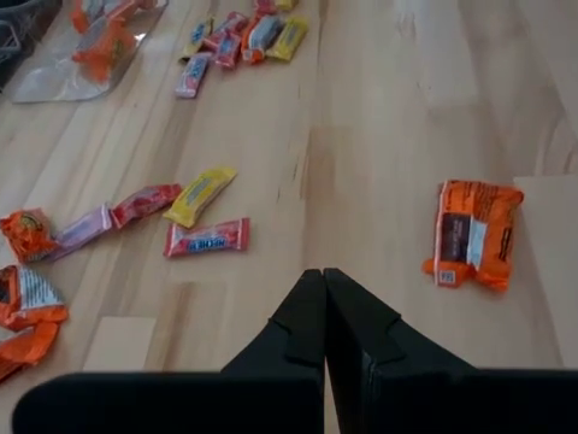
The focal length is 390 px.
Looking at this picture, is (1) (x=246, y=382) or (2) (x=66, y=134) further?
(2) (x=66, y=134)

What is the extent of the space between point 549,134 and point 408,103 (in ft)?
0.333

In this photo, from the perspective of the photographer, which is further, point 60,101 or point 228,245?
point 60,101

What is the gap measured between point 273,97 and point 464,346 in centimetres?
25.4

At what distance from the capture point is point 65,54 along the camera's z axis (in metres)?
0.462

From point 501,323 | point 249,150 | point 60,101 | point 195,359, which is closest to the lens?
point 501,323

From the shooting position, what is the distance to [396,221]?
0.259 metres

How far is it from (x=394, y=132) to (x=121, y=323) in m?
0.241

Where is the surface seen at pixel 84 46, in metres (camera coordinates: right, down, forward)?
(-0.221, -0.185, 0.415)

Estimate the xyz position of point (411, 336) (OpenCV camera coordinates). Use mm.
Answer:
(21, 21, 67)

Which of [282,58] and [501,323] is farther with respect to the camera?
[282,58]

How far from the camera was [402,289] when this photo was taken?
0.764 feet

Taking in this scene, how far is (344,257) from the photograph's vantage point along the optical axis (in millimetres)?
252

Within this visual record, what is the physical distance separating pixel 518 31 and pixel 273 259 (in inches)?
11.52

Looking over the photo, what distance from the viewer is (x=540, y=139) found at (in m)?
0.274

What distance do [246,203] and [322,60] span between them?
6.70 inches

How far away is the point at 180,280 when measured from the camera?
265 mm

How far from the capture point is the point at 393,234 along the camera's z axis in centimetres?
25.4

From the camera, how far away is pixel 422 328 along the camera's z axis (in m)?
0.218

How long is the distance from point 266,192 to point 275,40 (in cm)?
18.3

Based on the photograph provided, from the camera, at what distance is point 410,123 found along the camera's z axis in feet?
1.002

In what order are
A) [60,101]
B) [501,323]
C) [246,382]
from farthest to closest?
1. [60,101]
2. [501,323]
3. [246,382]

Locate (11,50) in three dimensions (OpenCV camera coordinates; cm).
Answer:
(-26.3, -15.8, 36.0)
